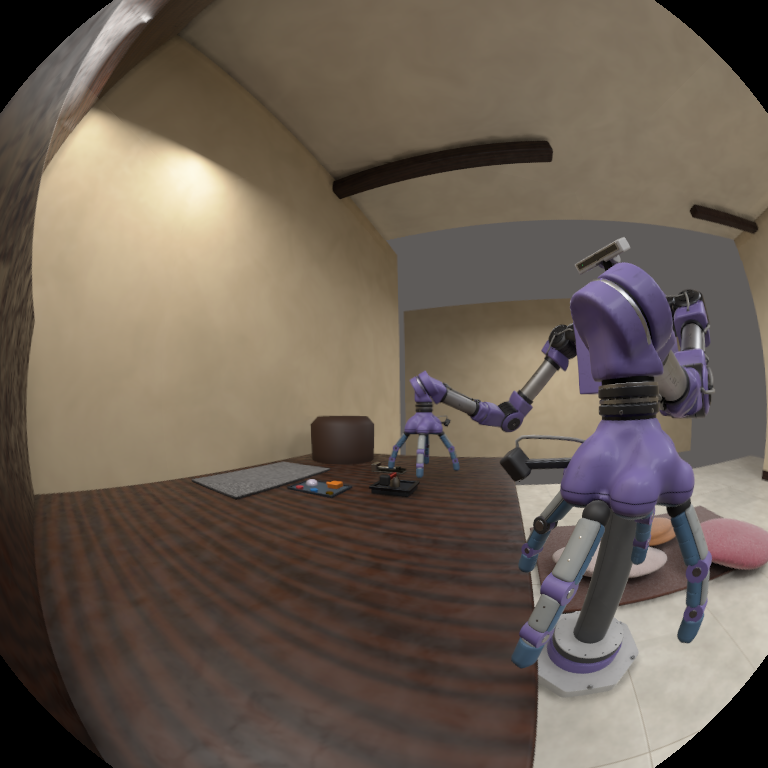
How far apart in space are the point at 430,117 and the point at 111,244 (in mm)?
1956

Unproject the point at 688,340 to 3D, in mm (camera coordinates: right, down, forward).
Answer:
(688, -98, 366)

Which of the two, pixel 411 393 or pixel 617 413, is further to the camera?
pixel 411 393

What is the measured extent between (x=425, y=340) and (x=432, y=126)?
4133 millimetres

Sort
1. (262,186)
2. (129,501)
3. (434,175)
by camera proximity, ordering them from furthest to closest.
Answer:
(434,175) > (262,186) > (129,501)

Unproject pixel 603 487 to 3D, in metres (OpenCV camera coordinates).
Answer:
(0.167, 0.079, 0.160)

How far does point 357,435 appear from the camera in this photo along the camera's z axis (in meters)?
1.30

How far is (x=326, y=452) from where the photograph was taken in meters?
1.28

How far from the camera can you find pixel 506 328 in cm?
478.0

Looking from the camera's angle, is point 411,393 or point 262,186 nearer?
point 262,186

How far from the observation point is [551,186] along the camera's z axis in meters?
1.78

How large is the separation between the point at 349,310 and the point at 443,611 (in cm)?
212.9

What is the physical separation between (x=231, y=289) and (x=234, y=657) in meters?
1.32

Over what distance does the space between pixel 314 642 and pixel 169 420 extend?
96.6 centimetres

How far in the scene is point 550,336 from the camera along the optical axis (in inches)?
36.64

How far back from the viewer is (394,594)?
12.63 inches

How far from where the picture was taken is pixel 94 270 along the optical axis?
0.52 metres

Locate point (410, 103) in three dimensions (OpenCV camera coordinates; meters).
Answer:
(0.170, -1.804, 1.176)

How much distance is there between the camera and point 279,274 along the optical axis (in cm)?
143.2

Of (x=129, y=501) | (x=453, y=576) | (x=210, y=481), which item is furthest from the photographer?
(x=210, y=481)

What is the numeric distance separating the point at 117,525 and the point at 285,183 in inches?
74.42

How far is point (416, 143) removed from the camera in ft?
5.08

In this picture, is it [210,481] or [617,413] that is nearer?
[617,413]
